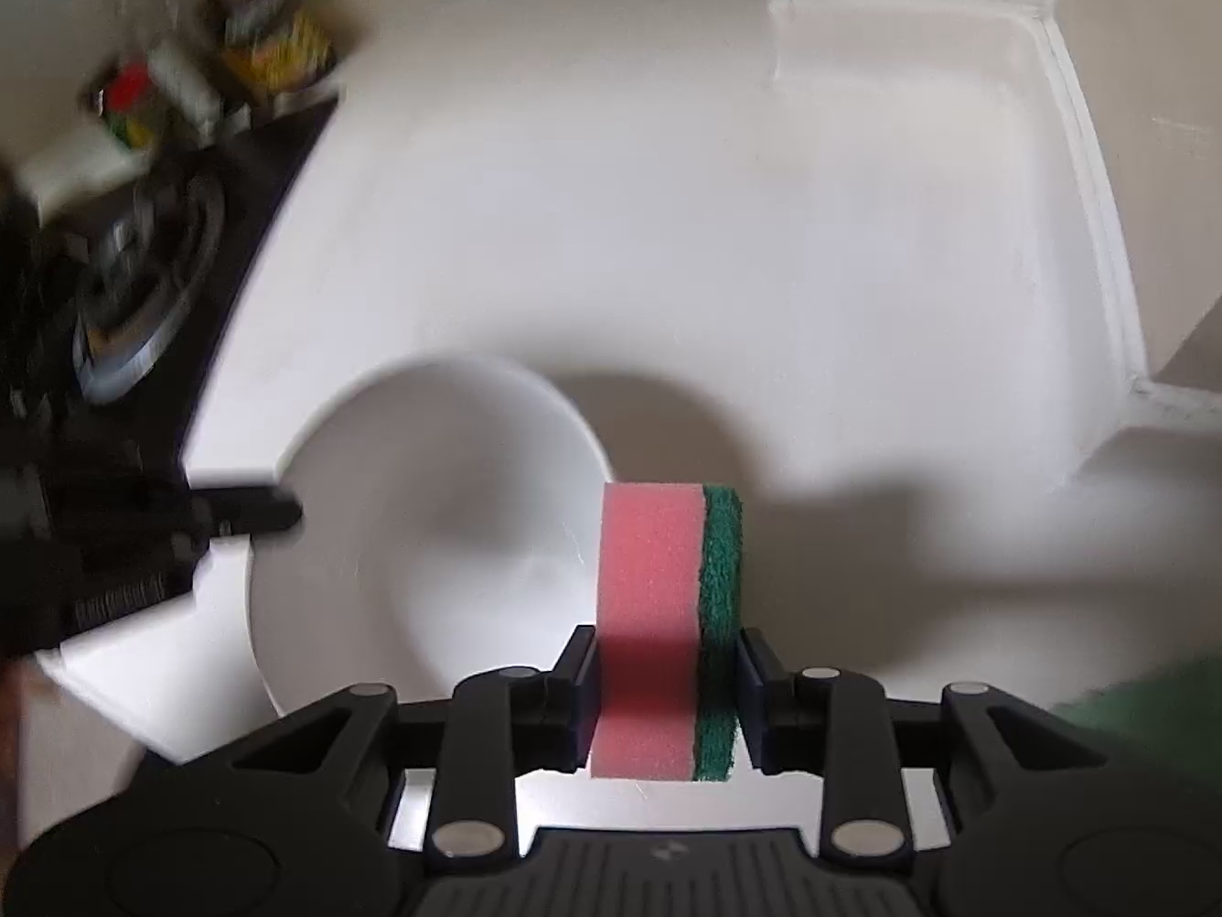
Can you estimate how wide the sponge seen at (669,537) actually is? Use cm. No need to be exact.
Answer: 3 cm
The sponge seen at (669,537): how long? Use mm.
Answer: 60 mm
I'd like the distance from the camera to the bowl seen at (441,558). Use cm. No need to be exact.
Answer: 29 cm
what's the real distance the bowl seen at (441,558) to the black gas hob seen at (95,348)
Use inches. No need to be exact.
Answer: 17 in
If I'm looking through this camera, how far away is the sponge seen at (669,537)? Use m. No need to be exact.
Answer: 0.14 m
